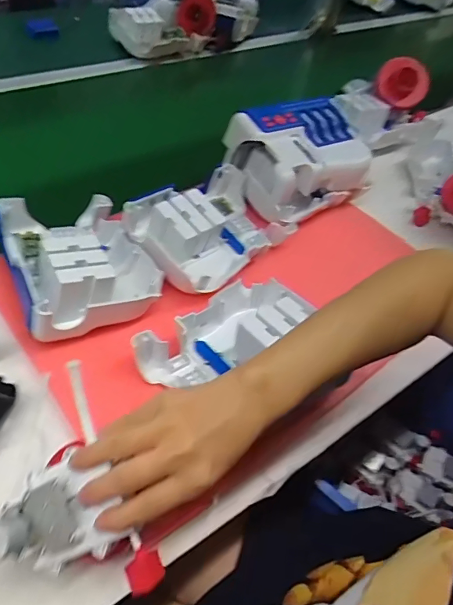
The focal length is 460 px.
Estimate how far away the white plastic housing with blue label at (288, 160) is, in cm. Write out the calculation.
Opposite edges: (223, 158), (372, 158)
True size ≈ 20.7 cm
Size in the image = 372 - 223 = 149 px
Distance from the camera = focal length · true size / size in the image = 460 · 20.7 / 149 = 63.9 cm
